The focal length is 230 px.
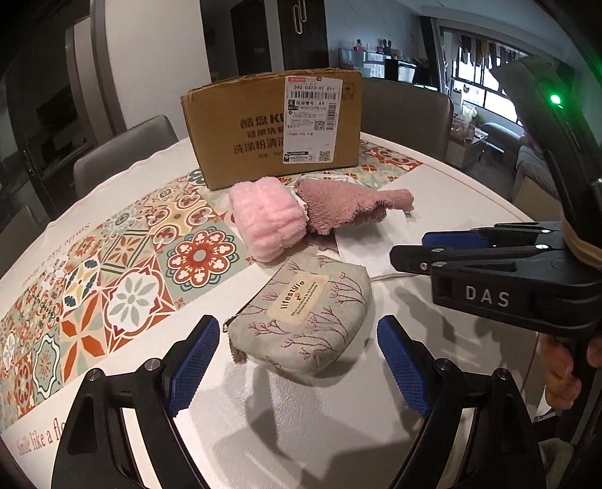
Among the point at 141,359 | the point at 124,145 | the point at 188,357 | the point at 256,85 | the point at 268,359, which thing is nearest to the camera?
the point at 188,357

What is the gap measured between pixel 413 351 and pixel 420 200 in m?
0.246

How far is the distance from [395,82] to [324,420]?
2.128ft

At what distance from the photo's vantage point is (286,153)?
296 mm

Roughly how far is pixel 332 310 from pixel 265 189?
4.73 inches

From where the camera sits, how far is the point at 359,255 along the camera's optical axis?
19.8 centimetres

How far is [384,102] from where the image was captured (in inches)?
17.62

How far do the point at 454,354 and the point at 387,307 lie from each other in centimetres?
6.9

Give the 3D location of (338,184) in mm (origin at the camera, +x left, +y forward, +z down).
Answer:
(-33, 183, -59)

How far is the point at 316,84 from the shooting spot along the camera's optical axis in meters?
0.229

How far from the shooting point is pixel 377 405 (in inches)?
4.75

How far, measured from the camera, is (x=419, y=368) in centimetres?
7.1

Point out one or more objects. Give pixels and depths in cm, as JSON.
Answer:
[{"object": "grey fabric pouch", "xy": [305, 320], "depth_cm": 14.0}, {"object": "open cardboard box", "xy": [275, 128], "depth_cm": 26.5}, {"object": "fluffy light-pink roll", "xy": [265, 222], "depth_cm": 18.2}, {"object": "dusty-pink towel", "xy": [350, 205], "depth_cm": 17.0}, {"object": "patterned tile runner", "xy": [113, 271], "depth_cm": 22.1}]

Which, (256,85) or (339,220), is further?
(256,85)

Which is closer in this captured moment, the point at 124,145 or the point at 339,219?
the point at 339,219

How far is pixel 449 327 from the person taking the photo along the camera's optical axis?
0.492 ft

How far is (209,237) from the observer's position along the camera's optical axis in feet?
0.800

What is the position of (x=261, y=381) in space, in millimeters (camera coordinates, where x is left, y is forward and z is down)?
(25, 139, 85)
